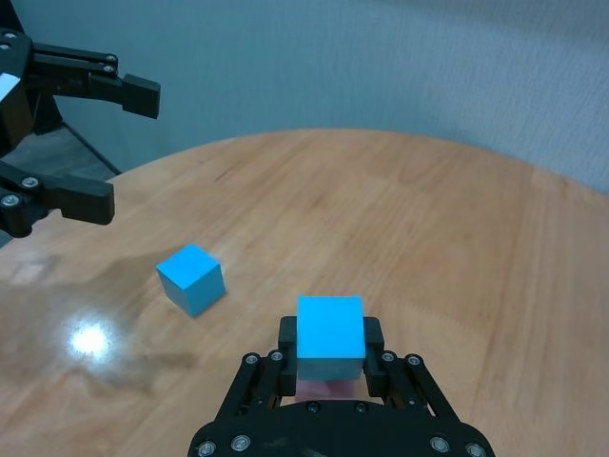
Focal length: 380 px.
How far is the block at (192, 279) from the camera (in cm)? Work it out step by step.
Physical size ~ 4.2 cm
Endpoints: (174, 254), (211, 304)
Apparent size = sqrt((211 - 174)**2 + (304 - 254)**2) = 62 px
Depth = focal length * physical size / apparent size = 380 * 4.2 / 62 = 25.7 cm
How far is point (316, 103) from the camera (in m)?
0.59
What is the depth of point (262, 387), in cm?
12.6
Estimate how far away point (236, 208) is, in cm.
33.8
